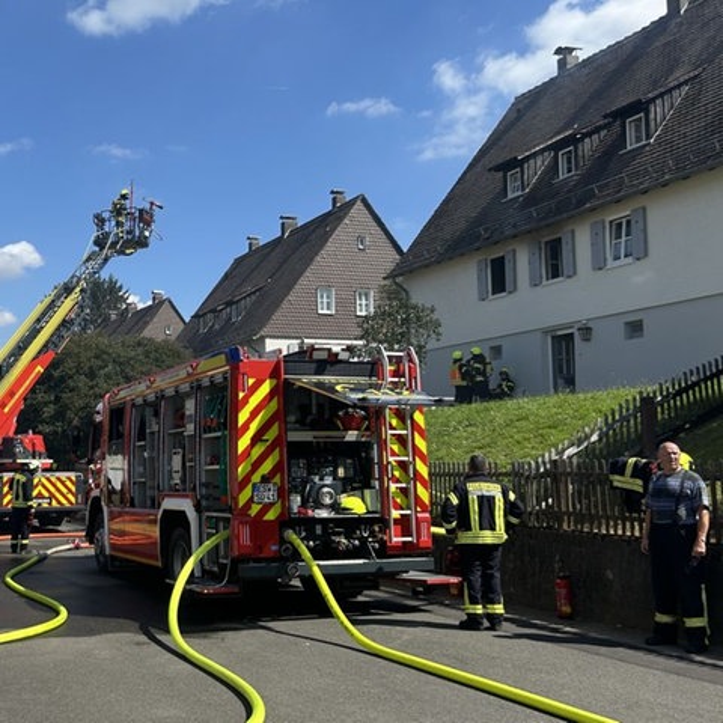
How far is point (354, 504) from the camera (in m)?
9.805
